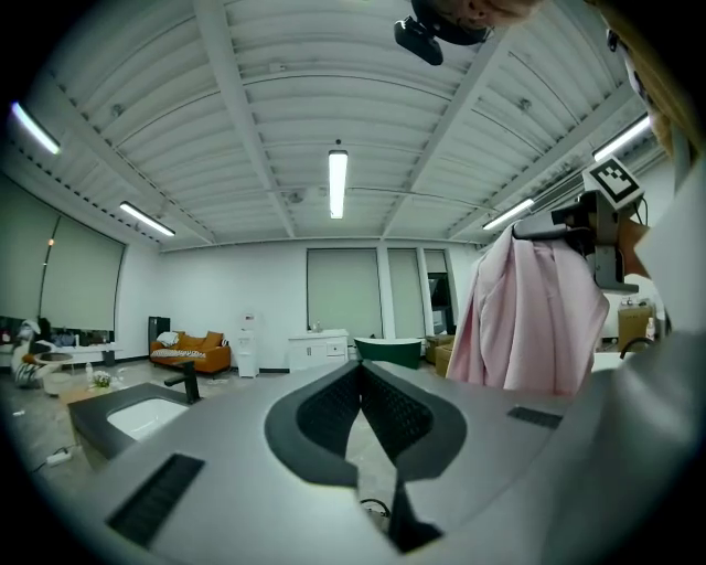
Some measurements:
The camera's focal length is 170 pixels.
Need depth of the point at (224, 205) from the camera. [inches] around 82.9 inches
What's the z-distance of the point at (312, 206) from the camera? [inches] around 99.3 inches
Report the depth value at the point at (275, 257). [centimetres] around 319.7 centimetres
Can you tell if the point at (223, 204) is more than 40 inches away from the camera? yes
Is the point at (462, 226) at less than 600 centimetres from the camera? yes
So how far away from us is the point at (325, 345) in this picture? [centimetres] around 255.1 centimetres
